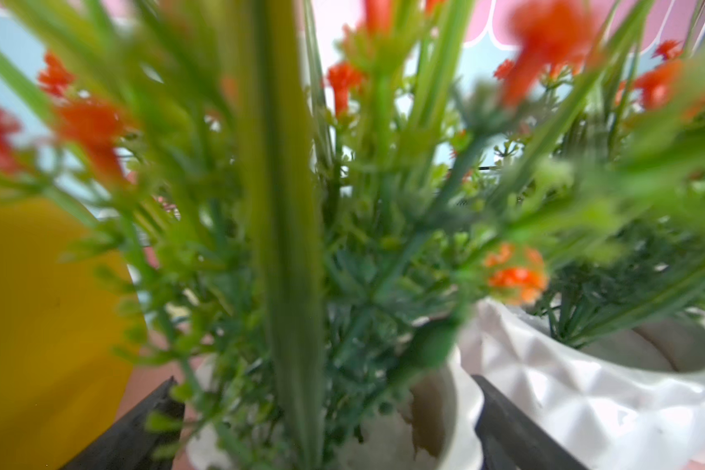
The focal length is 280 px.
**How much should the end effector move right or left, up or down, and forward or back to get to the white ribbed pot at (629, 418)? (Unit: inches) Roughly is fine.**
right: 4, down: 0, back: 0

